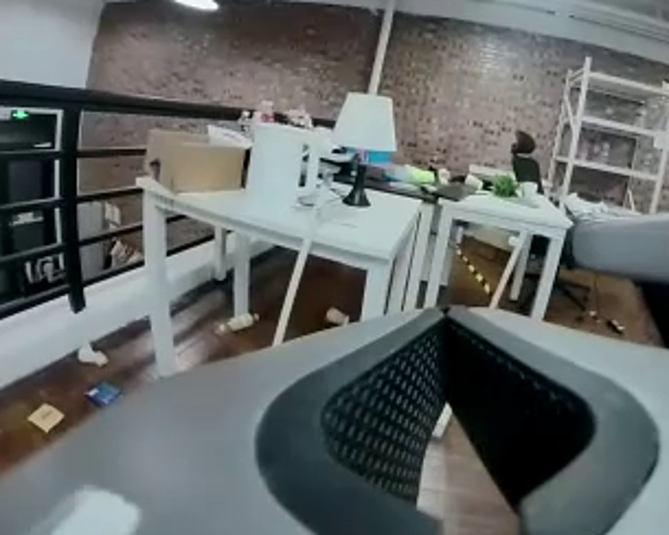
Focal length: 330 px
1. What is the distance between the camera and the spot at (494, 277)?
Around 2.42 meters.
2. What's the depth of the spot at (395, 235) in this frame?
Around 0.85 meters.
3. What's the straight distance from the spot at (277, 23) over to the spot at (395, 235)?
Around 4.07 meters.
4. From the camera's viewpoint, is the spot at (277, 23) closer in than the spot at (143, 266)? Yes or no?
No.
